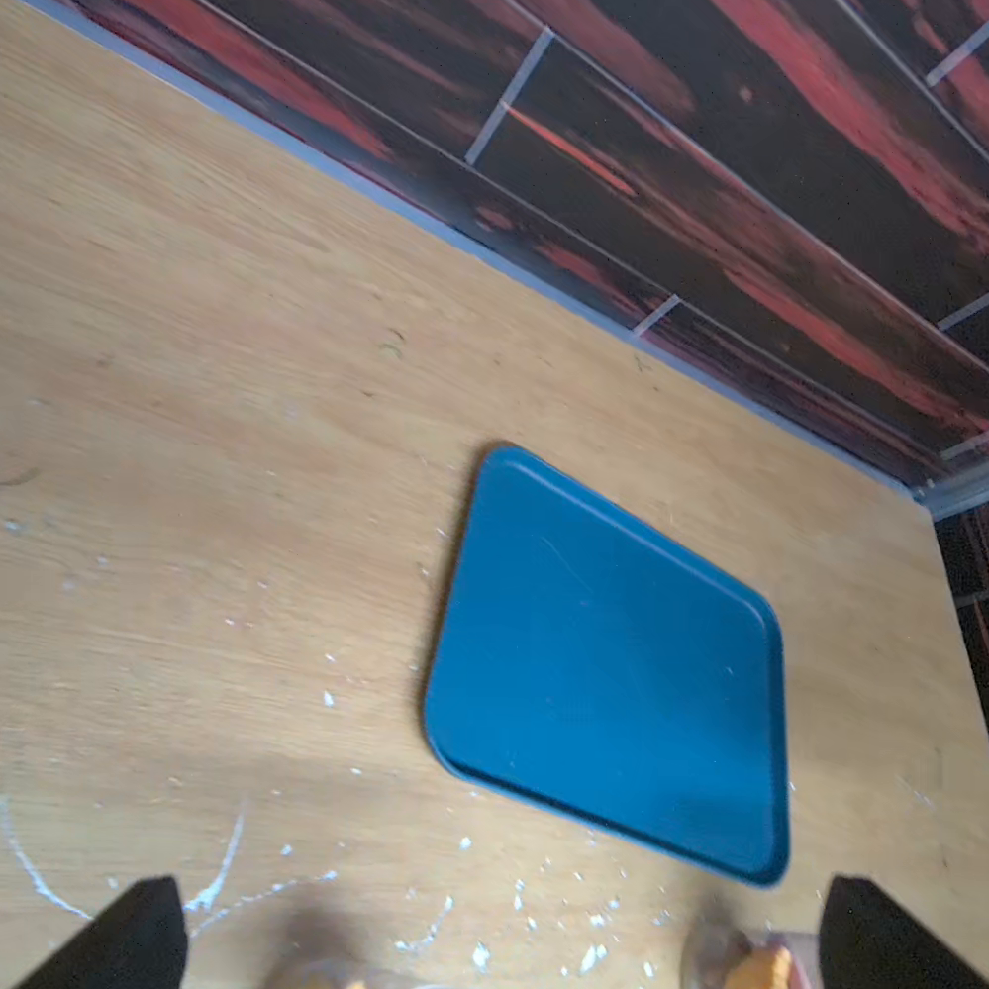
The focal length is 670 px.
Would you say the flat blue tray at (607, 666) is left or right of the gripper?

right

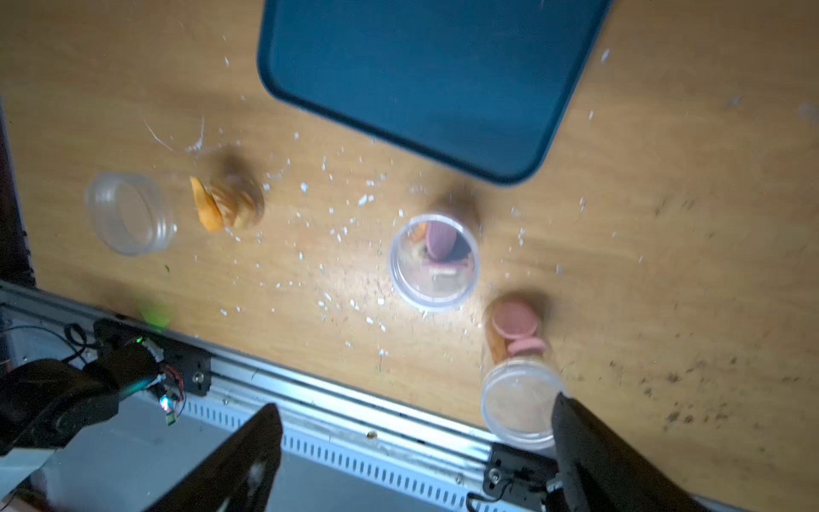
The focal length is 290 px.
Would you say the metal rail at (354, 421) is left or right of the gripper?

left

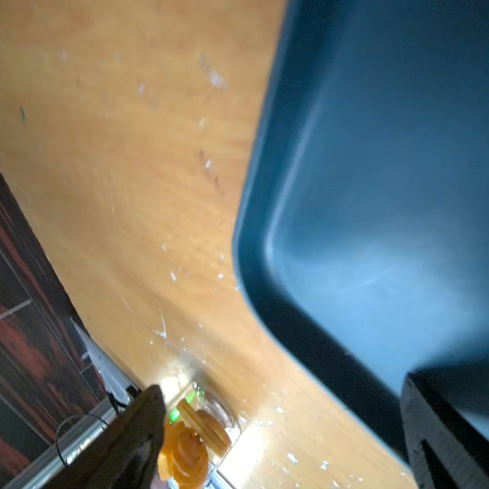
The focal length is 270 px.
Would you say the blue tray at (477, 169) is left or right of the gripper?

right

